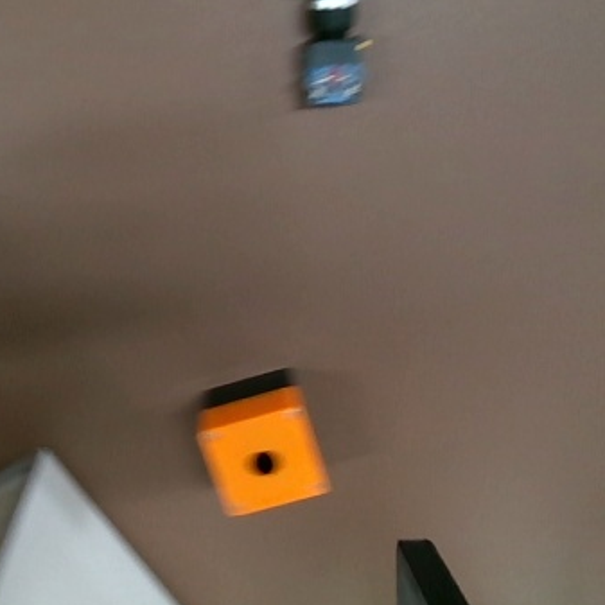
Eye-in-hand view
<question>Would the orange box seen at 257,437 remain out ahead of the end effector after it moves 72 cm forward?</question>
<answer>No.</answer>
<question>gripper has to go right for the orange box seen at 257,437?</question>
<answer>Yes.</answer>
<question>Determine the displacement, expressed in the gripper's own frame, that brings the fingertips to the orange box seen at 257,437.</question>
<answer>Right: 2.7 cm, down: 7.6 cm and forward: 32.8 cm.</answer>
